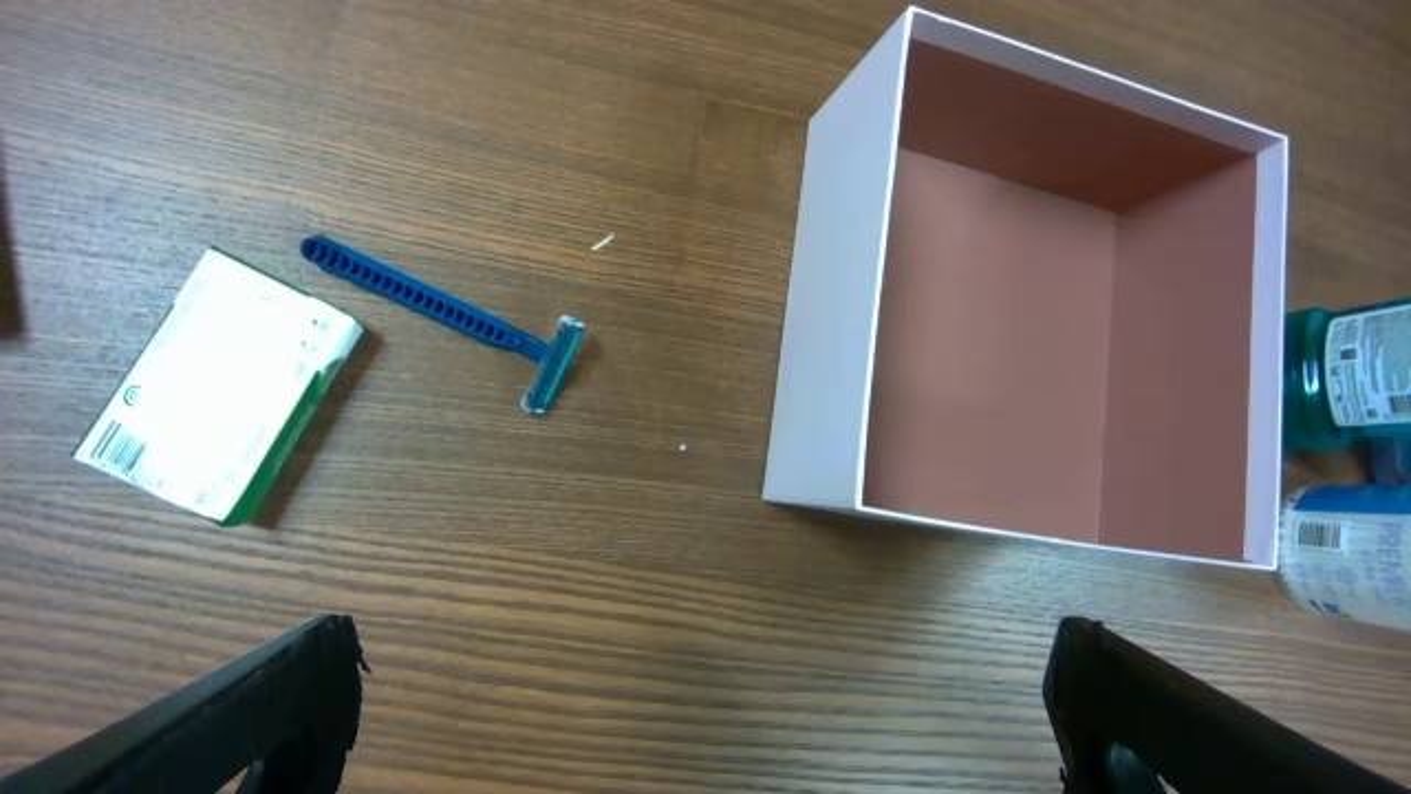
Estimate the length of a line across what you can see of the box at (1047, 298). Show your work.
Actual span ~ 21.6 cm
Endpoints: (1017, 535), (1078, 64)
Span in the image = sqrt((1078 - 1017)**2 + (535 - 64)**2) = 475 px
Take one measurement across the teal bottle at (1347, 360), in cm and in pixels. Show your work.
Actual span ~ 7.0 cm
Endpoints: (1347, 312), (1347, 446)
Span in the image = 446 - 312 = 134 px
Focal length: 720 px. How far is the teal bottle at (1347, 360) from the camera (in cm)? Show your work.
Depth = focal length * actual span / span in the image = 720 * 7.0 / 134 = 37.6 cm
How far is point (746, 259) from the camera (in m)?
0.34
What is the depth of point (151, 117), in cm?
28.0
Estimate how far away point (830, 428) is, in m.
0.27
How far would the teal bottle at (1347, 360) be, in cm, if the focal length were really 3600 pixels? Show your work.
Depth = focal length * actual span / span in the image = 3600 * 7.0 / 134 = 188.1 cm
